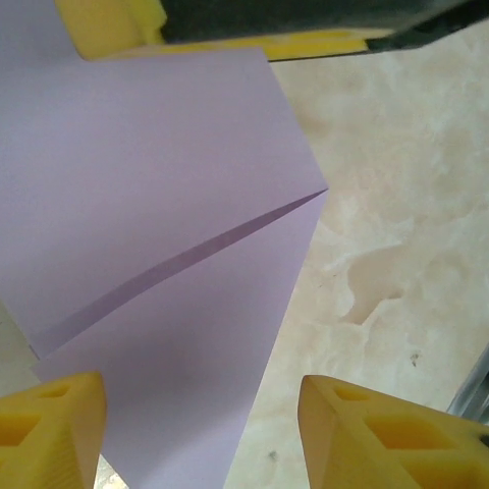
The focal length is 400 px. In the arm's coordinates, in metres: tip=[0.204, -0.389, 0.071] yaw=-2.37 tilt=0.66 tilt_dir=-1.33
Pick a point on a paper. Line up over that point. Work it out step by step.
Paper: at (134, 201)
Spot straight below the gripper: (163, 368)
Offset right in the image ~ -0.012 m
Offset up in the image ~ 0.049 m
Image right, in the arm's axes = (cos(yaw), sin(yaw)) = (cos(-2.37), sin(-2.37)) = (-0.717, -0.697)
Image up, in the arm's axes = (-sin(yaw), cos(yaw)) = (0.697, -0.717)
Move = offset right * image right + offset up * image up = -0.012 * (-0.717, -0.697) + 0.049 * (0.697, -0.717) = (0.043, -0.027) m
Goal = tip + move = (0.204, -0.389) + (0.043, -0.027) = (0.247, -0.416) m
Length of the move = sqrt(0.043**2 + (-0.027)**2) = 0.051 m
Lined up already (within 0.02 m)? 0.051 >= 0.02, so no
